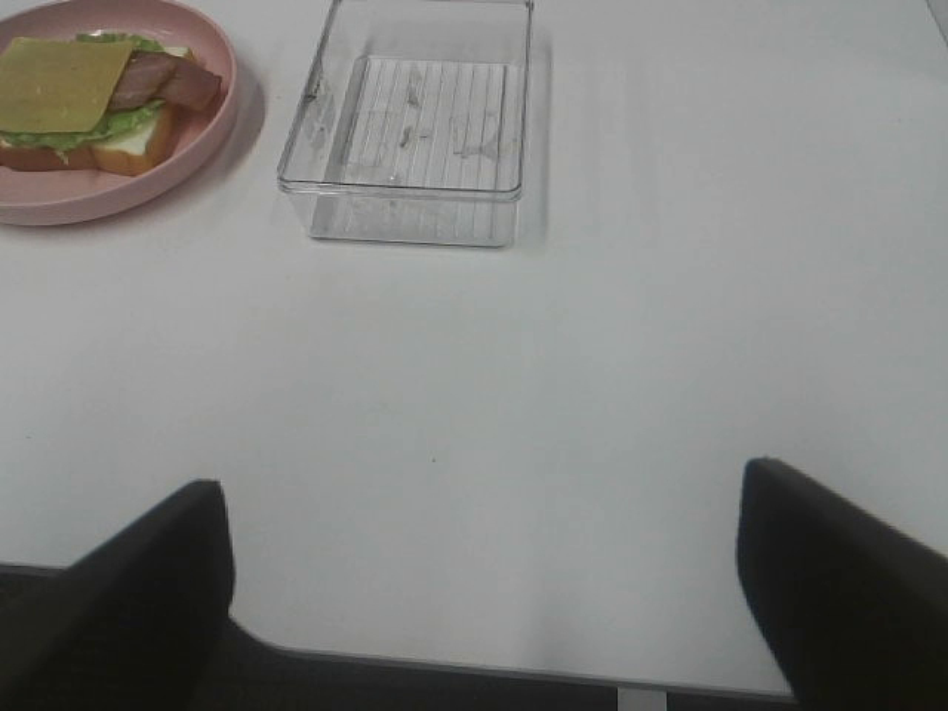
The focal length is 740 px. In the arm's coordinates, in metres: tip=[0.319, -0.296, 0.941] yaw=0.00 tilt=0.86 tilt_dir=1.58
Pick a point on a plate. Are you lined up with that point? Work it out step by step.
Plate: pixel (209, 148)
Spot straight below the gripper: (468, 648)
Offset right in the picture ~ -0.156 m
Offset up in the picture ~ 0.282 m
Picture right, in the arm's axes = (cos(yaw), sin(yaw)) = (cos(0.00), sin(0.00)) = (1.000, 0.000)
Picture up, in the arm's axes = (-sin(yaw), cos(yaw)) = (0.000, 1.000)
Move = offset right * picture right + offset up * picture up = -0.156 * (1.000, 0.000) + 0.282 * (0.000, 1.000) = (-0.156, 0.282) m
Target = tip + move = (0.319, -0.296) + (-0.156, 0.282) = (0.163, -0.014) m
Length of the move = sqrt((-0.156)**2 + 0.282**2) = 0.322 m
Lined up (within 0.02 m)? 0.322 >= 0.02, so no
